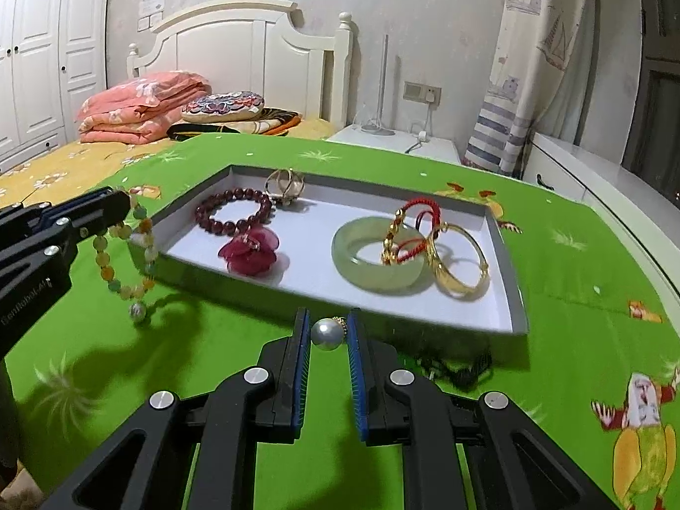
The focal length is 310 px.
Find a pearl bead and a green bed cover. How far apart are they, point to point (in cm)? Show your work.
Pearl bead: pixel (327, 333), depth: about 12.1 cm
Green bed cover: pixel (327, 493), depth: about 10.5 cm
Gap in the image plane: about 7.8 cm
Depth gap = 12.1 - 10.5 = 1.6 cm
Distance = sqrt(gap in the image plane^2 + depth gap^2) = sqrt(7.8^2 + 1.6^2) = 8.0 cm
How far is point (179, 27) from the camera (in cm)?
131.8
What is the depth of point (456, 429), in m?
0.062
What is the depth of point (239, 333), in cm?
18.2
